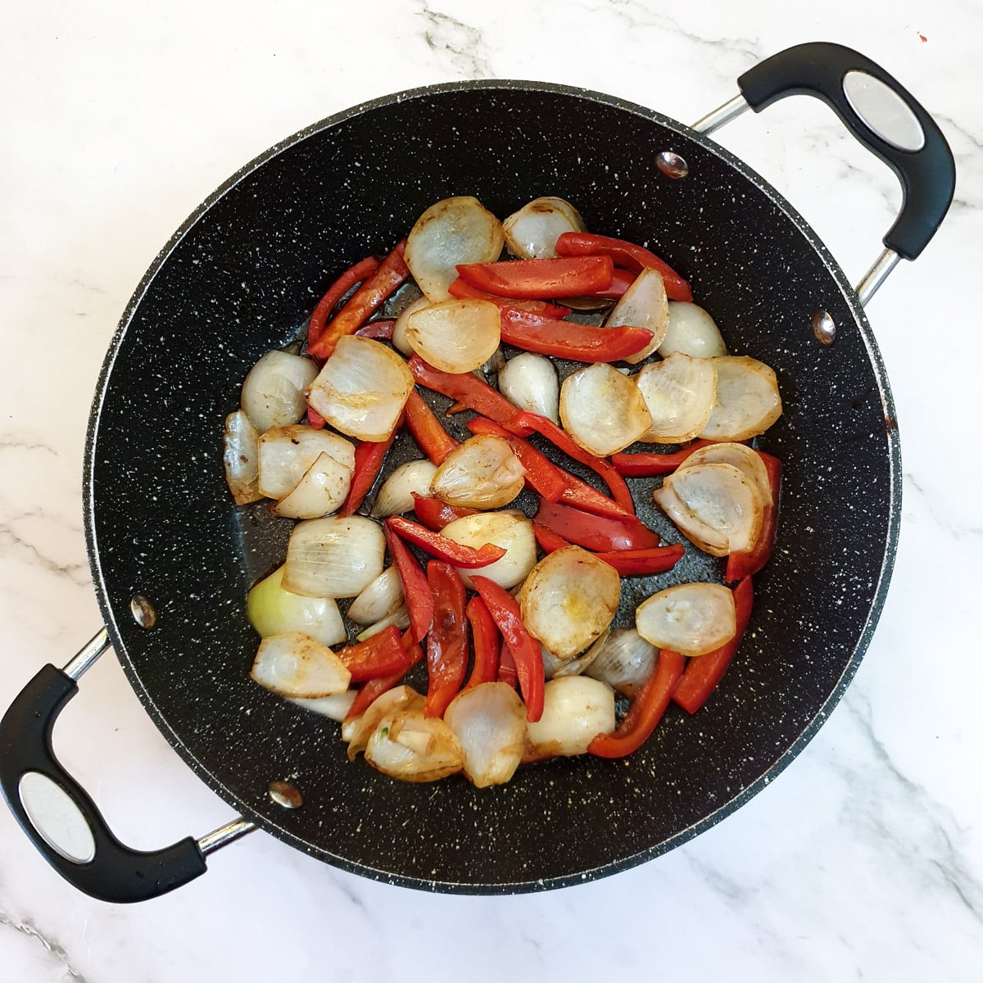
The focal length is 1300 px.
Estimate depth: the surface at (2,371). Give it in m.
0.53
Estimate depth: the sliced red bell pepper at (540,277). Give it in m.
0.52
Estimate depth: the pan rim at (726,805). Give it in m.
0.45
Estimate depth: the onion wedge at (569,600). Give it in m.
0.49
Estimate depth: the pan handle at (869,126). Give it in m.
0.46
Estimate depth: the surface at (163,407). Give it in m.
0.51
